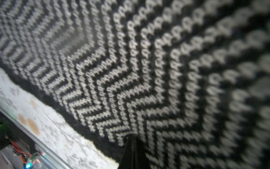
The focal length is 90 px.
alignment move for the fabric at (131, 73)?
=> 2 mm left, then 63 mm up.
